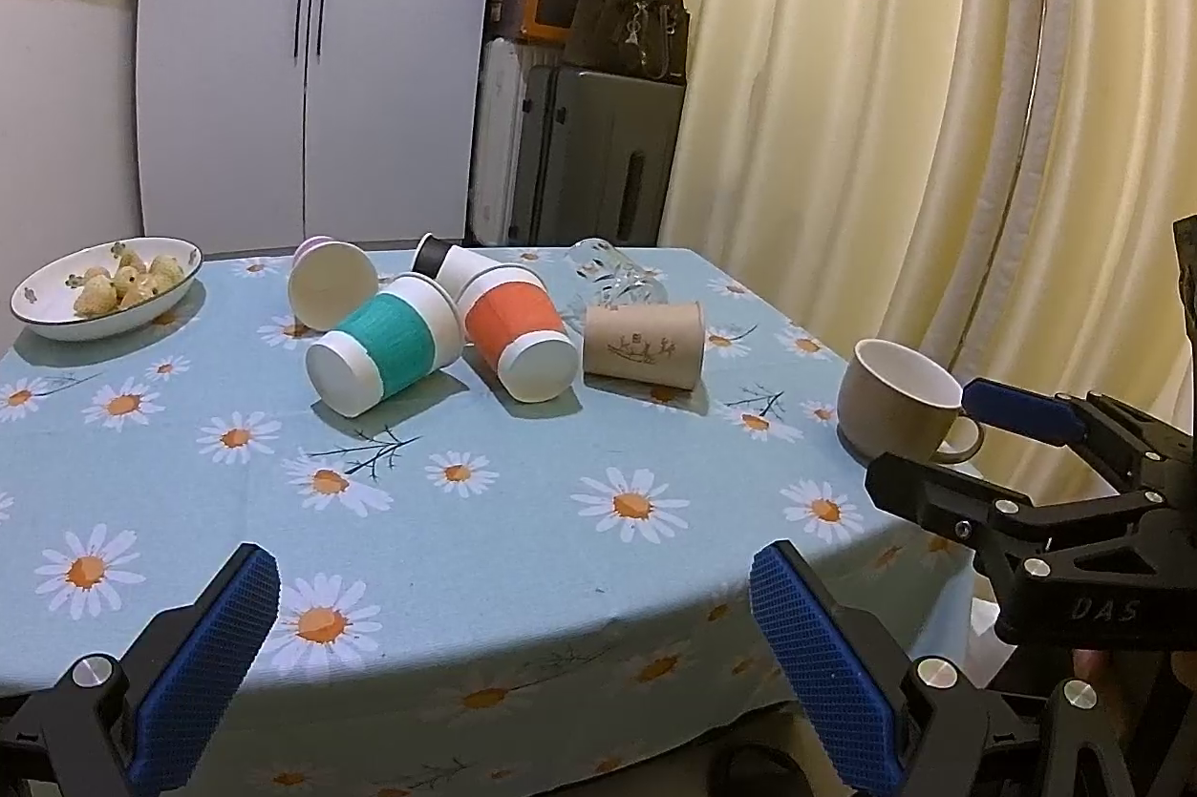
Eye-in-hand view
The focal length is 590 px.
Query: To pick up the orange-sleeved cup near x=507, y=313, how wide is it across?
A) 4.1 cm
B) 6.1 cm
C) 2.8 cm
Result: B
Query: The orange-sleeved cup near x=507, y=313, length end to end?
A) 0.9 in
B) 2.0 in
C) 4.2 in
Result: C
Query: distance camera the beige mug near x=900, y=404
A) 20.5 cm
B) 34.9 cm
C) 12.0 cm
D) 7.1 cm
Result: B
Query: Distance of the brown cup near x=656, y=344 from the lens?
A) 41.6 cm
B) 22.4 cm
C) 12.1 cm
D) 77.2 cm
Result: A
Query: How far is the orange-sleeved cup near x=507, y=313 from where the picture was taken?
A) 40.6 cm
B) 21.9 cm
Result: A
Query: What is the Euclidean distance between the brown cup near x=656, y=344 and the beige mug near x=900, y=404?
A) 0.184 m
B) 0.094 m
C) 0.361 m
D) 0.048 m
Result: A
